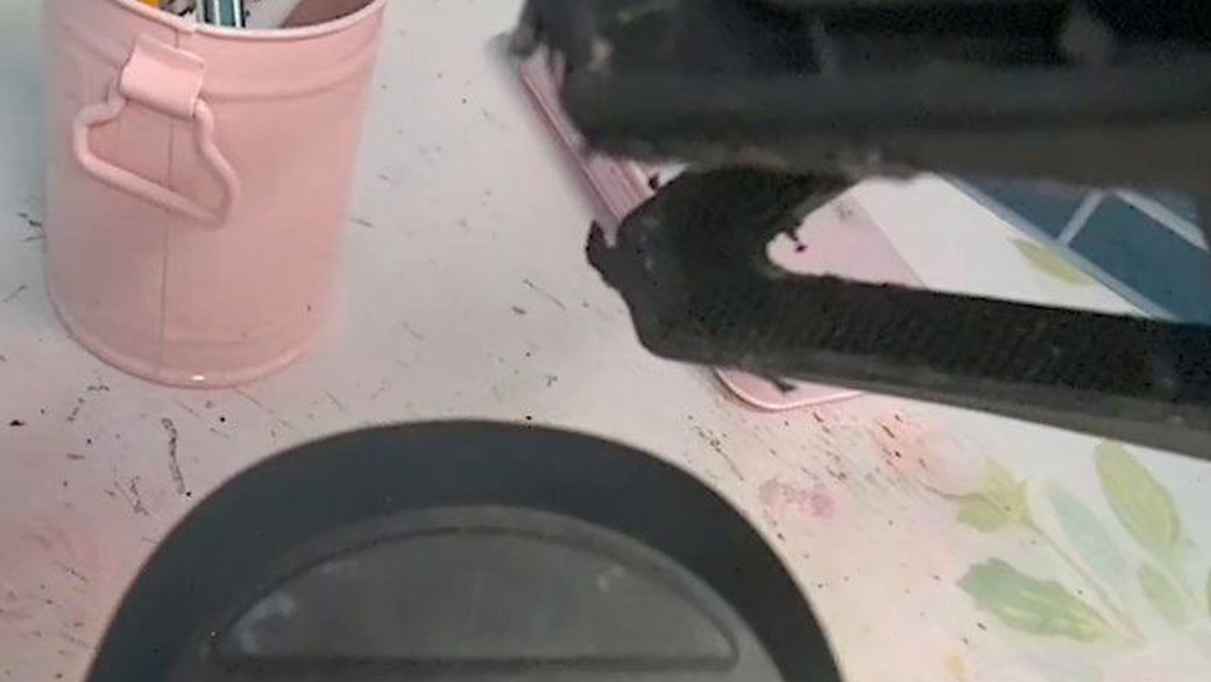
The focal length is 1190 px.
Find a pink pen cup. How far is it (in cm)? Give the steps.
Location: (206, 128)
Edge pixels: (48, 155), (356, 155)
Apparent span = 356 - 48 = 308 px
Actual span: about 8.2 cm
Distance from the camera = focal length * actual span / apparent span = 1190 * 8.2 / 308 = 31.7 cm
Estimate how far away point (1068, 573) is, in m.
0.41
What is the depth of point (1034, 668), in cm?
37.9
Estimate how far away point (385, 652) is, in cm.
7.1
